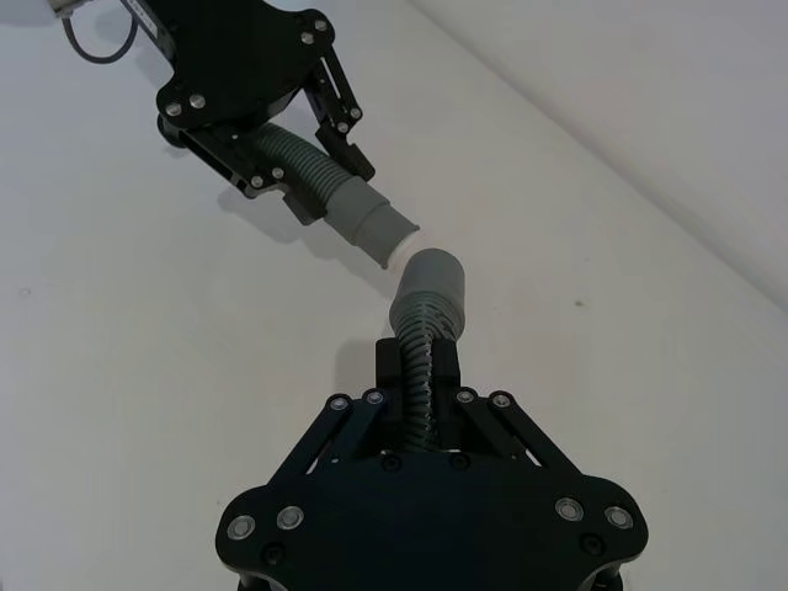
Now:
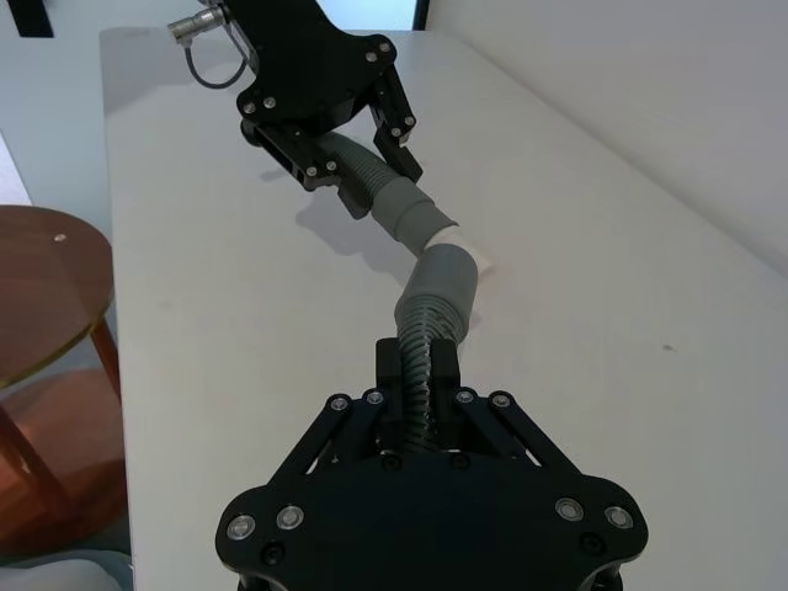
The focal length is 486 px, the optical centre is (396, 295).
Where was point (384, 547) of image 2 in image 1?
on the gripper
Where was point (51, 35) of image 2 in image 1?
out of view
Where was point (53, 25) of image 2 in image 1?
out of view
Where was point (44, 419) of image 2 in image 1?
out of view
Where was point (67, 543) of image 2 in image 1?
out of view
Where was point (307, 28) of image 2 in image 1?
moved
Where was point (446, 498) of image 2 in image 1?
on the gripper
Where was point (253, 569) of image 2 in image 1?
on the gripper
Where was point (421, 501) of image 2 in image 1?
on the gripper
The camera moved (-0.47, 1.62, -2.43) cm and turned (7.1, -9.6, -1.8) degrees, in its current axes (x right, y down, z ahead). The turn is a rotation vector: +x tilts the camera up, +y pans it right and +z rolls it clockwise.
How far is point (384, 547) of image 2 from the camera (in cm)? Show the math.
Match in image 1: it moves with the camera, so can't triangulate
Depth by eye ≈ 9.6 cm
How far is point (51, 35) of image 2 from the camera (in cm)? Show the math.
Match in image 1: out of view, so can't triangulate
Depth by eye ≈ 72.6 cm
